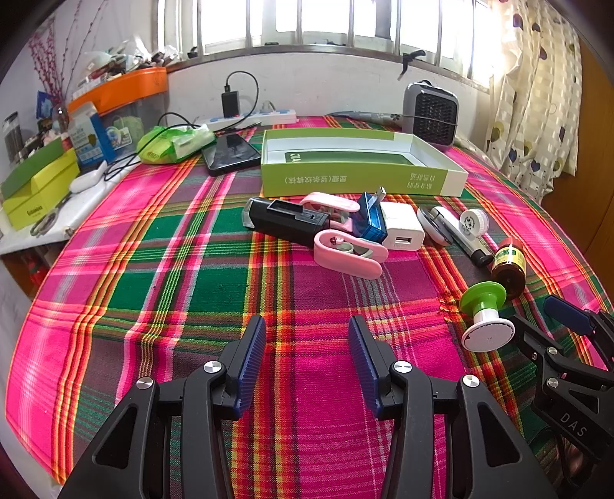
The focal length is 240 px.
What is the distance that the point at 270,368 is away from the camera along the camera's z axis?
110 mm

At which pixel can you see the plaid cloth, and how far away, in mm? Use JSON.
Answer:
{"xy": [161, 269], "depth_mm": 158}

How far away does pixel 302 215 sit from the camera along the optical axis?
0.560 feet

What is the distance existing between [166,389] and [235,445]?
4.4 cm

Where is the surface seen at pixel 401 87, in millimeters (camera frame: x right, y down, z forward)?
(277, -503, 508)

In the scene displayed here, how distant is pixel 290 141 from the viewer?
315 mm

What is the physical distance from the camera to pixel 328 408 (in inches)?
3.75

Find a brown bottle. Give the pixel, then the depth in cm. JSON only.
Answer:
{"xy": [509, 267], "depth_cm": 12.5}

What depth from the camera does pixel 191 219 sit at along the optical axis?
8.01 inches

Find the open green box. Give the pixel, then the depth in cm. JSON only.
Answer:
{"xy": [361, 180], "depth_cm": 22.1}

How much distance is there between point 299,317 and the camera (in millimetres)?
132

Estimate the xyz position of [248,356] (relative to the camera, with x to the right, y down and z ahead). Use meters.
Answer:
(-0.023, 0.038, 0.086)

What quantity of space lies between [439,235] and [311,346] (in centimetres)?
12.4

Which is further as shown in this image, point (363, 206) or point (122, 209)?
point (122, 209)

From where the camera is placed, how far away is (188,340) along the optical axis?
11.8 centimetres

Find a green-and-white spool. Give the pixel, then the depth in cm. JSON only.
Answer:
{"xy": [484, 319], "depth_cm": 10.1}

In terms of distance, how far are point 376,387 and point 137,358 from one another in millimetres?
130

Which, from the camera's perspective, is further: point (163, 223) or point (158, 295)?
point (163, 223)

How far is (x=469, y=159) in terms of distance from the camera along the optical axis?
1.266ft

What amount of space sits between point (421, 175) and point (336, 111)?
0.468 m

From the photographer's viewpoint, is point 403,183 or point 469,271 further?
point 403,183
